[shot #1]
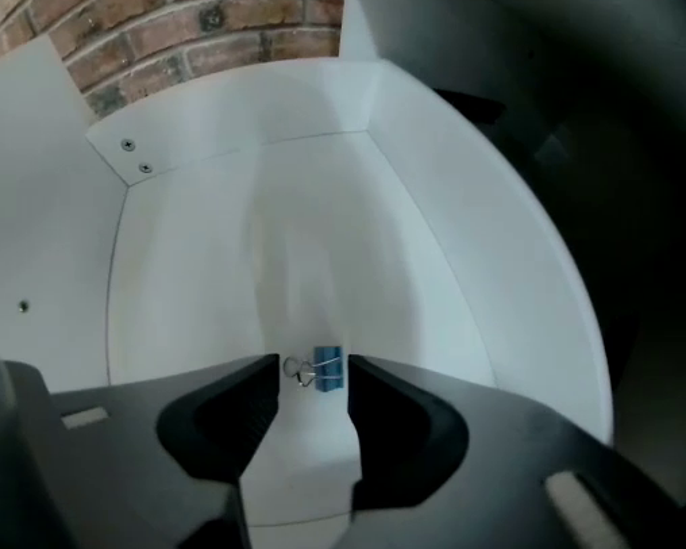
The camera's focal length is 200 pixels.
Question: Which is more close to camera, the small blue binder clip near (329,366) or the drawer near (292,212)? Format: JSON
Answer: {"value": "small blue binder clip"}

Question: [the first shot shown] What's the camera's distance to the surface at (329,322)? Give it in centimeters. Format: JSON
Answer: {"value_cm": 13.8}

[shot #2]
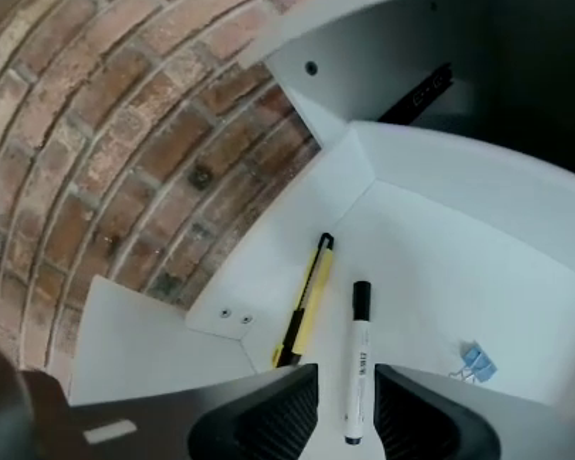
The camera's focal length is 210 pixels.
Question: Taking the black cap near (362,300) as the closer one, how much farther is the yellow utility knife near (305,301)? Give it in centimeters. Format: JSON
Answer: {"value_cm": 3.3}

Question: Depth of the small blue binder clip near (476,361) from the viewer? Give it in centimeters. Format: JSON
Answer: {"value_cm": 10.4}

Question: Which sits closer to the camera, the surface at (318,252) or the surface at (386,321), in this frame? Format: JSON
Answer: {"value": "surface at (386,321)"}

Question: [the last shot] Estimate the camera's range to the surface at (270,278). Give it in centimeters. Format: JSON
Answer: {"value_cm": 24.9}

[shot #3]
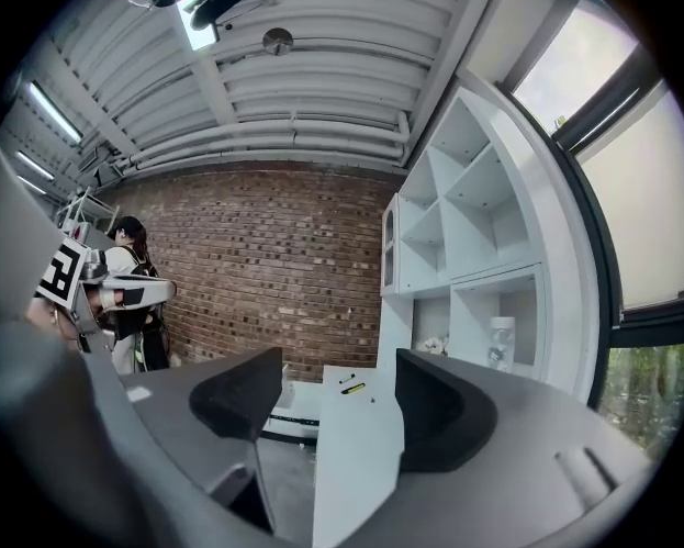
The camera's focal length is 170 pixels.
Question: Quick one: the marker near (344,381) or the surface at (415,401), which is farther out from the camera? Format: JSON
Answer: {"value": "marker near (344,381)"}

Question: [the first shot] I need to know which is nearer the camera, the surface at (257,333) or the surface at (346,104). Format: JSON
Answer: {"value": "surface at (257,333)"}

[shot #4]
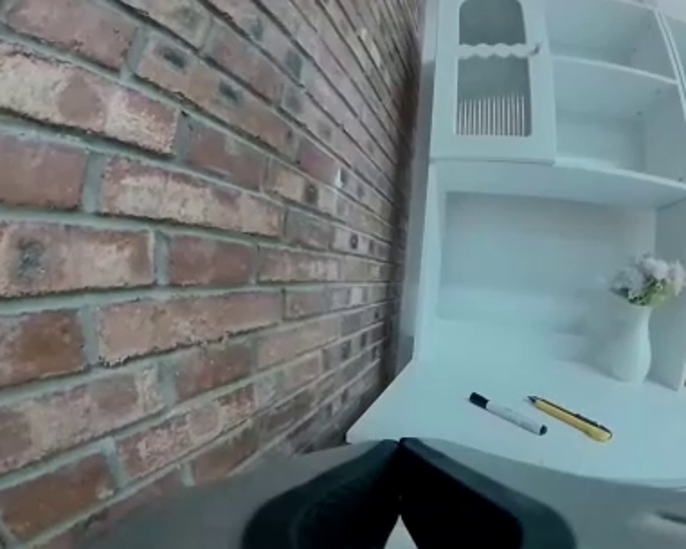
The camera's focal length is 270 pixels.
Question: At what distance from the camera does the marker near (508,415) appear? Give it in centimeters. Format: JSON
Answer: {"value_cm": 33.1}

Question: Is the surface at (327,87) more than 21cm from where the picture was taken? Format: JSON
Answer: {"value": true}

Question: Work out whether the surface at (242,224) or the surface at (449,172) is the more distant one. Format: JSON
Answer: {"value": "surface at (449,172)"}

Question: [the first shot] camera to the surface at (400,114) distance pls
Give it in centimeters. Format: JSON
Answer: {"value_cm": 14.2}

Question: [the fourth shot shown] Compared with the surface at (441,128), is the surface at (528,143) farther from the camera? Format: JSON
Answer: {"value": false}

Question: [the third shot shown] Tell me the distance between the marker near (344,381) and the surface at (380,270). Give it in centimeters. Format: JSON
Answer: {"value_cm": 85.4}

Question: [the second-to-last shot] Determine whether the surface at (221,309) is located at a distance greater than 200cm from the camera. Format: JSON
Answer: {"value": false}

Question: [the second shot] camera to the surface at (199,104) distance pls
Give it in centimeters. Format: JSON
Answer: {"value_cm": 28.9}

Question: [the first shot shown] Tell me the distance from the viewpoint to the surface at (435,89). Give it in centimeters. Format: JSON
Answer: {"value_cm": 18.0}

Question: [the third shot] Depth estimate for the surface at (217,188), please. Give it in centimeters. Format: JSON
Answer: {"value_cm": 133.8}

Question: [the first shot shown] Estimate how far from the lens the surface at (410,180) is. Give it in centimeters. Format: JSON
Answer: {"value_cm": 16.8}

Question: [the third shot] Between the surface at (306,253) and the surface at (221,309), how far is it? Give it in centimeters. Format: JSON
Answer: {"value_cm": 84.7}

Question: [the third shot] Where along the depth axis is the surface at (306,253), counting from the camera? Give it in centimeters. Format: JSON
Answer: {"value_cm": 130.0}

